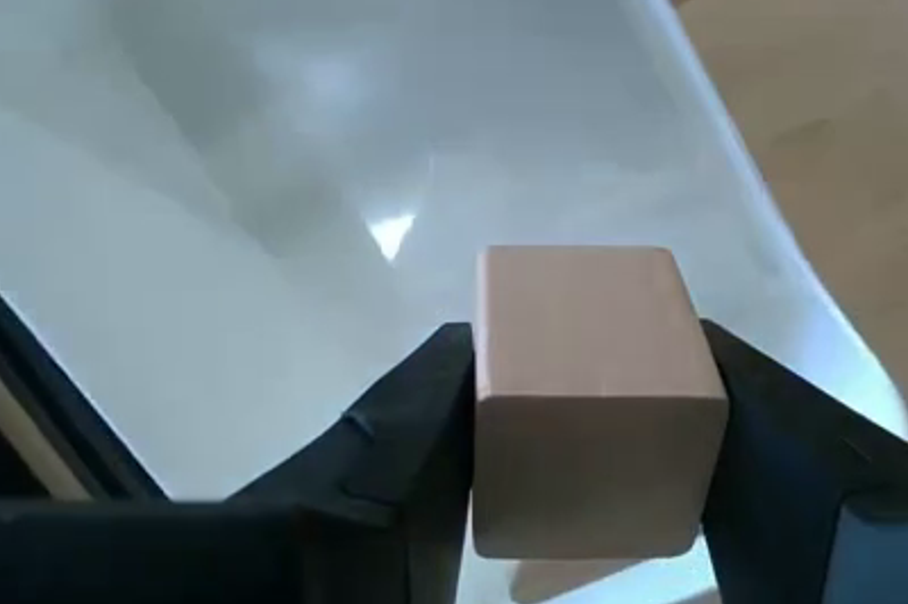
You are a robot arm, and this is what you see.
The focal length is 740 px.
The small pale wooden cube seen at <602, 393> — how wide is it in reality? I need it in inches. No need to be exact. 1 in.
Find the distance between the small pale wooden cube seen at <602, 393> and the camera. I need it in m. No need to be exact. 0.08 m.
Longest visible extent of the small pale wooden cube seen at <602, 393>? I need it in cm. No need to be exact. 4 cm.
